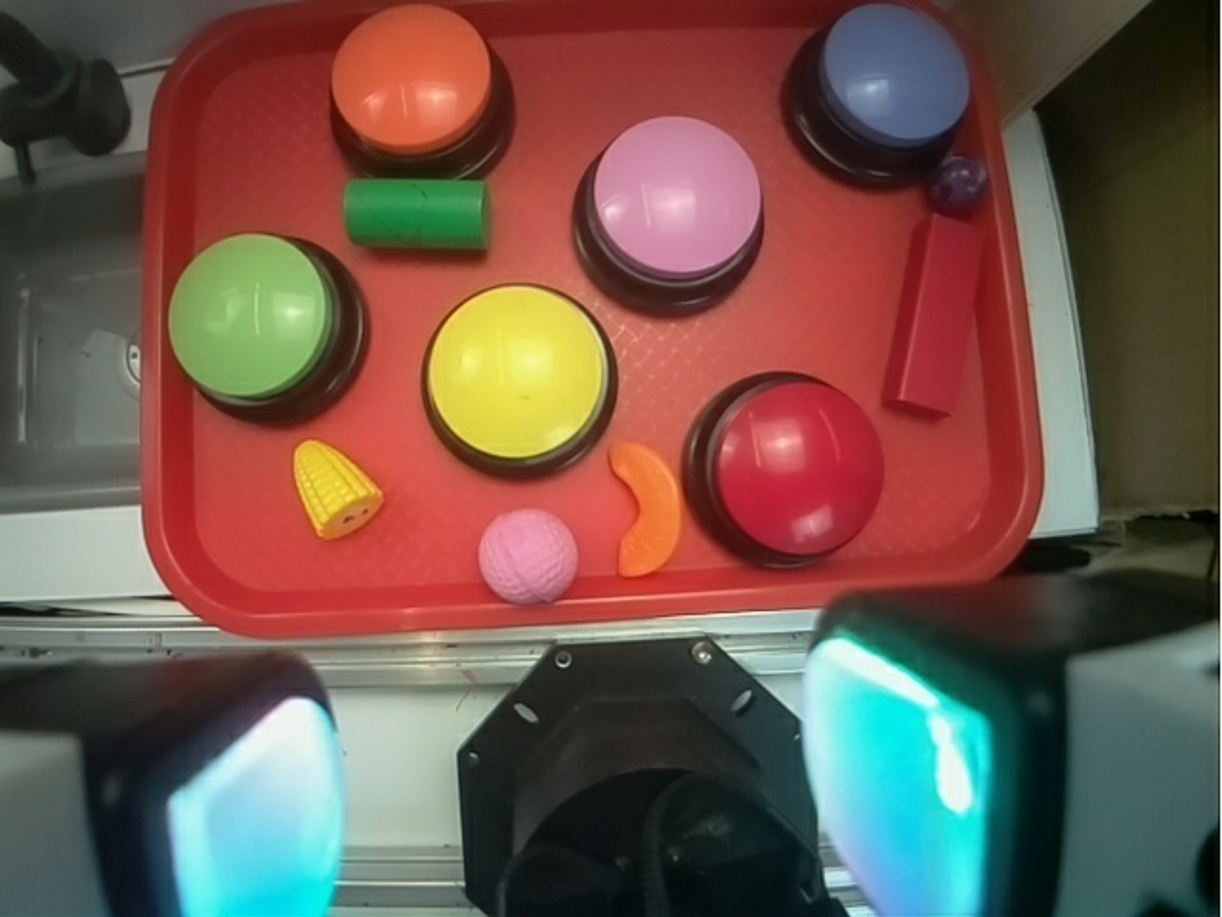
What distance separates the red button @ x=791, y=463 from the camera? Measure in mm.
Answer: 252 mm.
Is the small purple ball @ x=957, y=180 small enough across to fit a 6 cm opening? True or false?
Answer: True.
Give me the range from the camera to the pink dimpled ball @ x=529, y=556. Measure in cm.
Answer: 25.2 cm.
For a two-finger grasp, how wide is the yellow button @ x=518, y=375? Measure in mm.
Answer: 79 mm.
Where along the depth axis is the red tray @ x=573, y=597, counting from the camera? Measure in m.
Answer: 0.276 m.
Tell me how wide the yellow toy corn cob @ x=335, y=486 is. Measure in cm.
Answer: 2.8 cm.
